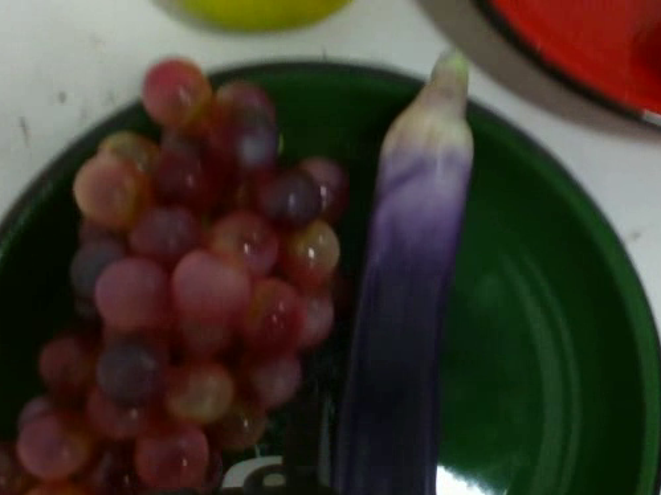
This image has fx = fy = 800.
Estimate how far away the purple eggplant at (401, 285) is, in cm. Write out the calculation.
Real size ≈ 2.8 cm
Opposite edges: (362, 282), (448, 290)
Size in pixels = √((448 − 362)² + (290 − 282)²) = 86 px
Depth = focal length × real size / size in pixels = 800 × 2.8 / 86 = 26.0 cm
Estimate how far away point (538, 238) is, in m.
0.278
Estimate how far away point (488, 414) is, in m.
0.289
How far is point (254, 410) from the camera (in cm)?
25.3
